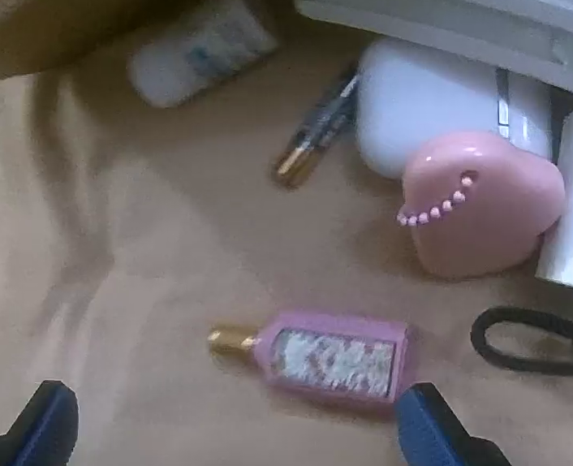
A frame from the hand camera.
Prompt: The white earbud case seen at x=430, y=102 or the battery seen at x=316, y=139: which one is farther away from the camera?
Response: The battery

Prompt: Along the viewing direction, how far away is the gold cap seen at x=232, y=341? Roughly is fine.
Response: 16 centimeters

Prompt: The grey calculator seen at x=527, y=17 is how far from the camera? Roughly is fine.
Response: 9 centimeters

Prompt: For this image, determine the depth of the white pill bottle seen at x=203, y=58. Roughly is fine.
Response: 15 centimeters

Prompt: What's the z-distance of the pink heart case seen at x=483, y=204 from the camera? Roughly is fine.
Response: 10 centimeters

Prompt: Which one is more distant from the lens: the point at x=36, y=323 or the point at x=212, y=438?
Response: The point at x=36, y=323

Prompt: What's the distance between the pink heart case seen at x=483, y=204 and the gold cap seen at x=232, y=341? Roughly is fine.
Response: 9 centimeters

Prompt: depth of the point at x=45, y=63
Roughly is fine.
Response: 18 centimeters

